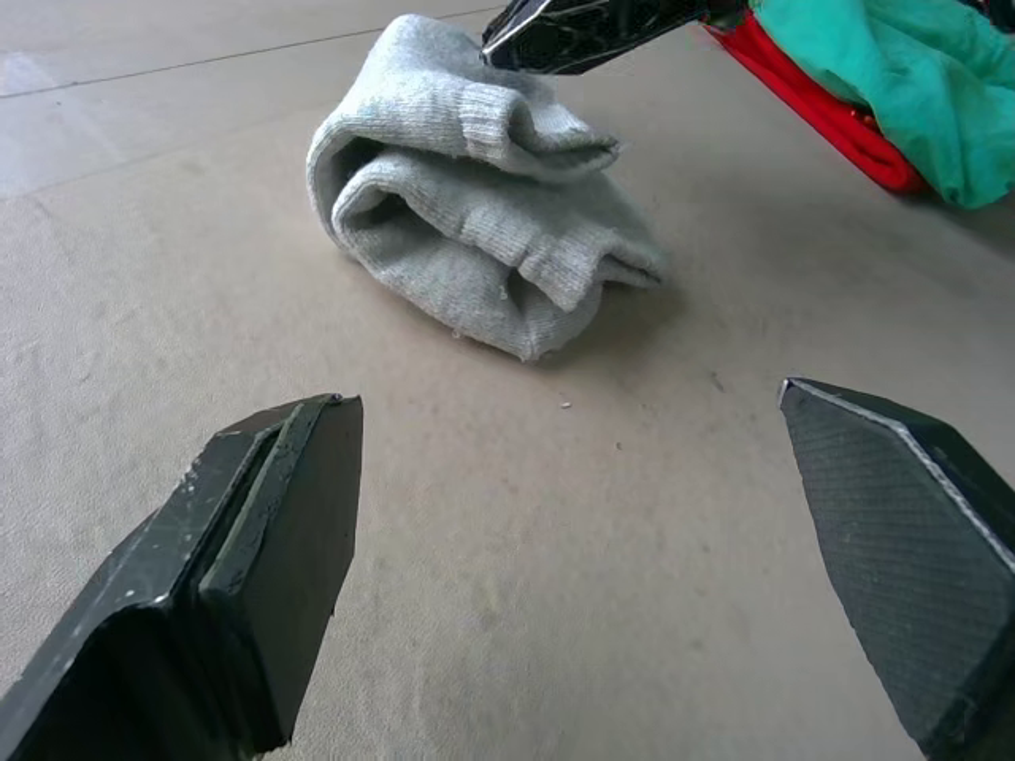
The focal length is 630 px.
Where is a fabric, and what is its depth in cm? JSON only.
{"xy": [455, 181], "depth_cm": 17.2}
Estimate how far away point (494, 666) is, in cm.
13.3
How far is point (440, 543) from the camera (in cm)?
14.7
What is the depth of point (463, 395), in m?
0.180
